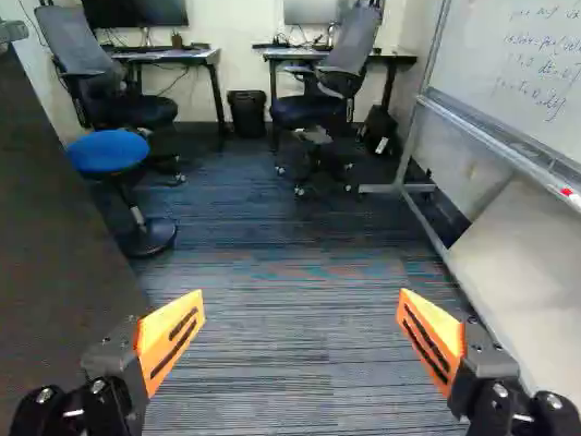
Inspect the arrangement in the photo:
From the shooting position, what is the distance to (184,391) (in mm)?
859

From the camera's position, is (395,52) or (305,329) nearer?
(305,329)

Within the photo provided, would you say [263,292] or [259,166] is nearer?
[263,292]

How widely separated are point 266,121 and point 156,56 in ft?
3.70

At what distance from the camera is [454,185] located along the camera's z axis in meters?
1.61

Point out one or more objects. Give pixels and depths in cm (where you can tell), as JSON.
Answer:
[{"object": "round blue-topped stool", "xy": [110, 153], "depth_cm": 109.5}, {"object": "mesh office chair", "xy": [89, 59]}, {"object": "black wastebasket", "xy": [249, 112], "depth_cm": 259.8}, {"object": "striped carpet", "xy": [297, 370], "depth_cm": 91.6}]

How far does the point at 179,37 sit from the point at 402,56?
1.92m

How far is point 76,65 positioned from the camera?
5.258 ft

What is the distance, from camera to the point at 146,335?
128mm

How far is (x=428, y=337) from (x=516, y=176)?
4.192 feet

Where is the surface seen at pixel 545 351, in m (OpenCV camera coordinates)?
(0.859, 0.448, 0.806)

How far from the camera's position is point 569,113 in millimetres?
678

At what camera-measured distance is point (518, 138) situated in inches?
33.09

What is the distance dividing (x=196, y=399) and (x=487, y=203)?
62.34 inches

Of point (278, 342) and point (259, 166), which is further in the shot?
point (259, 166)

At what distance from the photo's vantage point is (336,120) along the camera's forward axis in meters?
1.64

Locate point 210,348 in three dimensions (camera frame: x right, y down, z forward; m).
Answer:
(-0.313, 0.510, 0.982)

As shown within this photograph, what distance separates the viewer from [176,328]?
0.492ft
